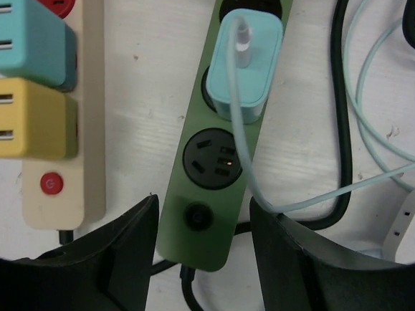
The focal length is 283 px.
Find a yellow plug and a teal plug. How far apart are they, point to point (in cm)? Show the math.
Yellow plug: at (25, 117), depth ≈ 13.6 cm
Teal plug: at (21, 35), depth ≈ 13.6 cm
Difference in the image plane ≈ 4.0 cm
Depth difference = 13.6 - 13.6 = 0.0 cm
Total distance = √(difference in the image plane² + depth difference²) = √(4.0² + 0.0²) = 4.0 cm
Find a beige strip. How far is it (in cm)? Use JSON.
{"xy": [89, 99], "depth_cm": 18.9}
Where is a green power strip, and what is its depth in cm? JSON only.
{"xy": [218, 175], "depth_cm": 16.6}
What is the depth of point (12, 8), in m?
0.136
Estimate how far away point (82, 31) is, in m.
0.181
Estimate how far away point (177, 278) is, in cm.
20.4
